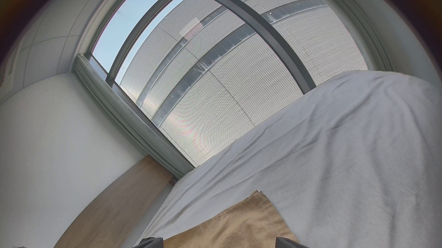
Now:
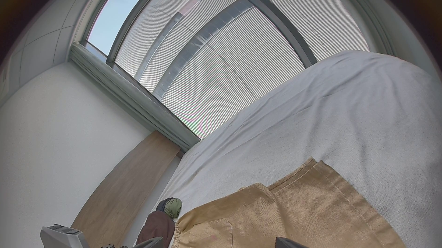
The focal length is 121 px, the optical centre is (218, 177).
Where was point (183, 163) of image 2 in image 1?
[173, 193]
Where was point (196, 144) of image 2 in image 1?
[189, 172]
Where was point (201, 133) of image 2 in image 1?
[196, 161]
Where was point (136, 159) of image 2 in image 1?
[124, 185]
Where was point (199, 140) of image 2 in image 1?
[192, 168]
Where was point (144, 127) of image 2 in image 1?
[137, 151]
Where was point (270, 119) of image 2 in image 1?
[266, 155]
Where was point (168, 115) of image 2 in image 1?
[162, 141]
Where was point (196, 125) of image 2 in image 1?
[190, 153]
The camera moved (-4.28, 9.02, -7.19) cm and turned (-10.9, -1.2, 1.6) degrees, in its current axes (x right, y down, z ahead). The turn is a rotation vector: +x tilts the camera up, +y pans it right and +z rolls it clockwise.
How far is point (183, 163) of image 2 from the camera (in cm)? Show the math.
In image 1: (173, 193)
Lens distortion: small
With the camera's turn undone = (173, 193) rotated by (10.9, 1.2, -1.6) degrees = (176, 171)
Parallax in y = 171 - 163 = 8 px, too small to triangulate
Depth by eye ≈ 116.2 cm
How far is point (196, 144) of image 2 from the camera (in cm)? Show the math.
In image 1: (189, 172)
Lens distortion: small
With the camera's turn undone = (189, 172) rotated by (10.9, 1.2, -1.6) degrees = (191, 149)
Parallax in x = 191 - 196 = -5 px, too small to triangulate
Depth by eye ≈ 135.7 cm
